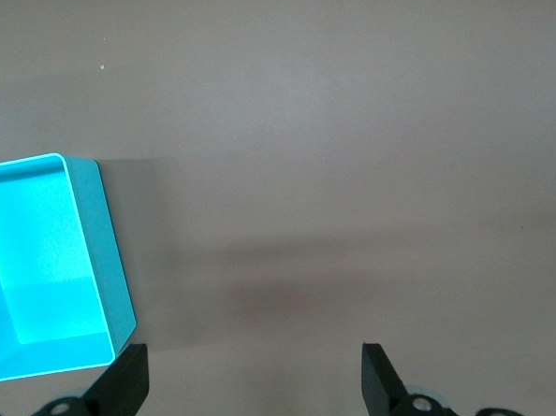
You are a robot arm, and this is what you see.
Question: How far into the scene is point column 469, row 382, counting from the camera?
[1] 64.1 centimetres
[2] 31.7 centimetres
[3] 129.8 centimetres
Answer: 1

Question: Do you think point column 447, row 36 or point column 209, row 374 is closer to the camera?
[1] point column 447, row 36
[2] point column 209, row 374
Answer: 1

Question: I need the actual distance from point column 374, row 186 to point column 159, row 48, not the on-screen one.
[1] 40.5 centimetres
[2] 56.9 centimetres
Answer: 1

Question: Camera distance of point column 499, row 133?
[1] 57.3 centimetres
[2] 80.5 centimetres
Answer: 1

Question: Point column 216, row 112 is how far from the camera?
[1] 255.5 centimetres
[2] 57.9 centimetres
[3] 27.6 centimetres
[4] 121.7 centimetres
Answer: 2

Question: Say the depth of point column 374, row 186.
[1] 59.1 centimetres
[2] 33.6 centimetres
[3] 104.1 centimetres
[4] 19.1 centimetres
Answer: 1

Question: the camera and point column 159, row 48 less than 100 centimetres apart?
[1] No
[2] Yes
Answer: 2

